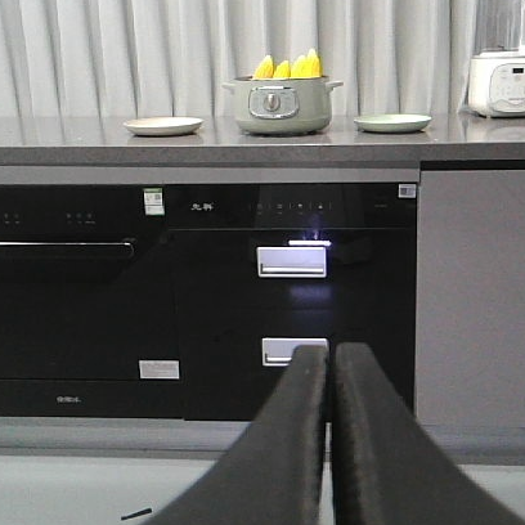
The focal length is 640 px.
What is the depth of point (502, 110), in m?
1.768
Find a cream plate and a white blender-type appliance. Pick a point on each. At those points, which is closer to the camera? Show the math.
Cream plate: pixel (398, 122), depth ~ 152.2 cm
White blender-type appliance: pixel (506, 88), depth ~ 175.0 cm
Compare the depths: 152.2 < 175.0
Closer: cream plate
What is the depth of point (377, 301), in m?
1.539
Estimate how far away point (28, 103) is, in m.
2.108
